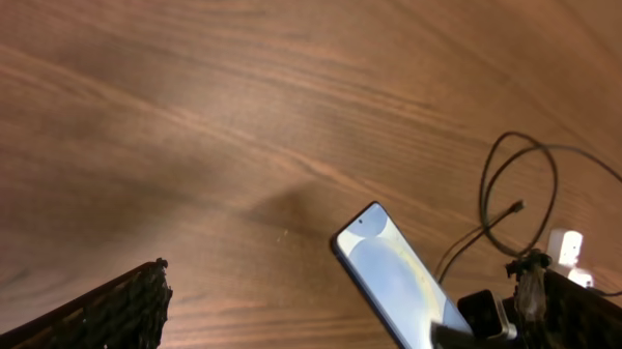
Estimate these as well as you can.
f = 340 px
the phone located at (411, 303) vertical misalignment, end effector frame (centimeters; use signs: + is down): +13.2
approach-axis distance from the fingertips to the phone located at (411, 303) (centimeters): 10.8
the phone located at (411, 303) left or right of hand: right
